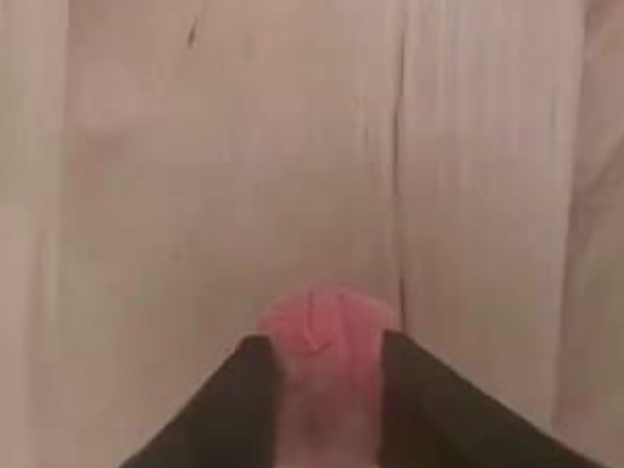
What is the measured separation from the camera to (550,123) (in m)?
0.113

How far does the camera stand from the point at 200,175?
0.392ft

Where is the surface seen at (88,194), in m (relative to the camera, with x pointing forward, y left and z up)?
(0.122, 0.041, 0.007)

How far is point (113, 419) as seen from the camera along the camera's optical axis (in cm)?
12.3

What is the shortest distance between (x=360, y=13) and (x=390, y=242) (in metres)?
0.039

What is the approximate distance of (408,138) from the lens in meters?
0.115

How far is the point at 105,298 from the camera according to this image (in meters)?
0.122

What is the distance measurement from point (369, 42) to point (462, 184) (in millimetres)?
29

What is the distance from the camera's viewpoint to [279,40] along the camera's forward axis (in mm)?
117

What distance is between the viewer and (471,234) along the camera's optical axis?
0.377 ft

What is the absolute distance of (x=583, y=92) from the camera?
0.112 m

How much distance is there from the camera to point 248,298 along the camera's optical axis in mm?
119

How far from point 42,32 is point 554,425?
114 millimetres

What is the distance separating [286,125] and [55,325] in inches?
2.25

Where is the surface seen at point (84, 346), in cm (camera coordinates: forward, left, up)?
(12.3, 4.3, -2.1)

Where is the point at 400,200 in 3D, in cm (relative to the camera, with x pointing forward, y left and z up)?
(11.6, -1.5, 0.6)

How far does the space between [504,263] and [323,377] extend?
36mm

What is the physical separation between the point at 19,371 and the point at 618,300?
108mm
